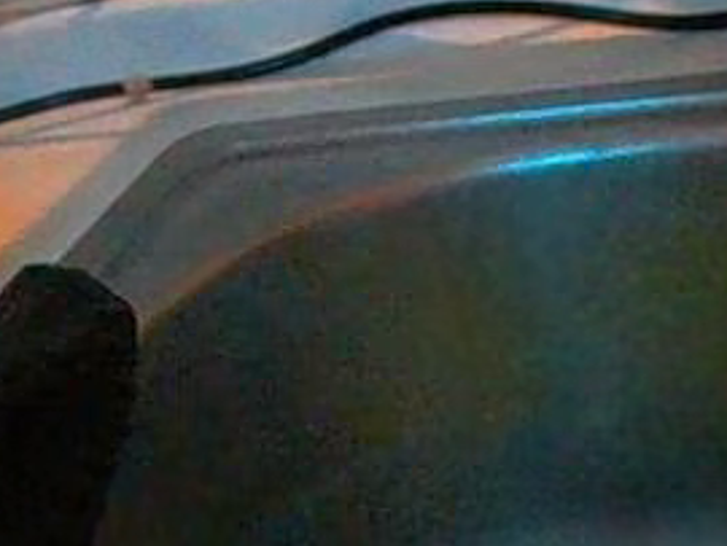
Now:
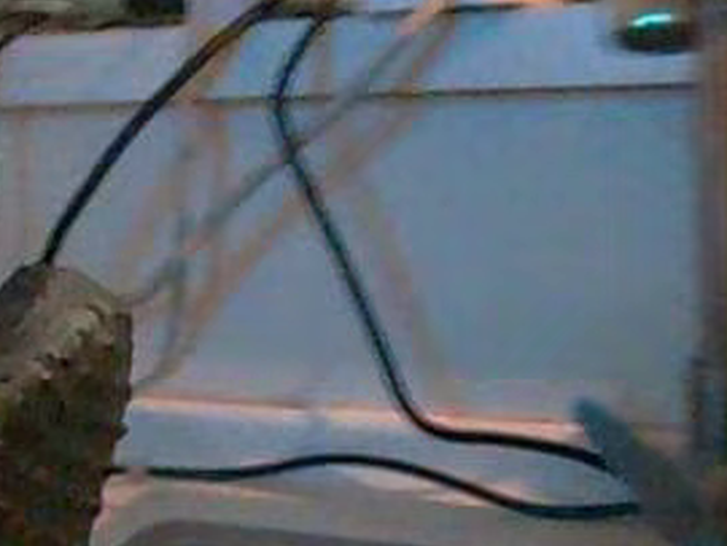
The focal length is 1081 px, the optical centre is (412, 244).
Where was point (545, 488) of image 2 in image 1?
out of view
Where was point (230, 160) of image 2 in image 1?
out of view
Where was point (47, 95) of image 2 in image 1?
out of view
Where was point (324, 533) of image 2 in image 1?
[415, 105]
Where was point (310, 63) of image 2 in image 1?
out of view
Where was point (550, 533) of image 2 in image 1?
[721, 46]
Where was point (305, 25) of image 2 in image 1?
out of view
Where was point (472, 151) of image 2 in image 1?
out of view
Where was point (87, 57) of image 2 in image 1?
out of view
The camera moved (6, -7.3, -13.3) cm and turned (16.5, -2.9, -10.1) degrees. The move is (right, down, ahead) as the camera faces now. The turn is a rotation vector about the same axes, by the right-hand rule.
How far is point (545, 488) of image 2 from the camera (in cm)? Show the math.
Same point in image 1: out of view, so can't triangulate
Estimated depth ≈ 50.4 cm
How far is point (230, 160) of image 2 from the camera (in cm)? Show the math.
Same point in image 1: out of view, so can't triangulate
Estimated depth ≈ 52.9 cm
